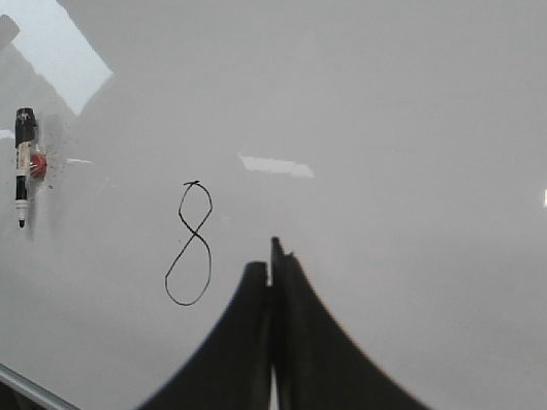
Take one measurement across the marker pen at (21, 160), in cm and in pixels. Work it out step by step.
Actual span: about 12.1 cm
Edges: (17, 211), (27, 107)
Span in the image = sqrt((27 - 17)^2 + (211 - 107)^2) = 104 px
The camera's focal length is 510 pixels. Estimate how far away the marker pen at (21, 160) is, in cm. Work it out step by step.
Depth = focal length * actual span / span in the image = 510 * 12.1 / 104 = 59.3 cm
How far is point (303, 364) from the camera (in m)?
0.074
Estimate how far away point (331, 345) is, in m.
0.078
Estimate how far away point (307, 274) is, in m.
0.412
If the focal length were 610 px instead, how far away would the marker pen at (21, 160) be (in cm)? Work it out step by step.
Depth = focal length * actual span / span in the image = 610 * 12.1 / 104 = 71.0 cm
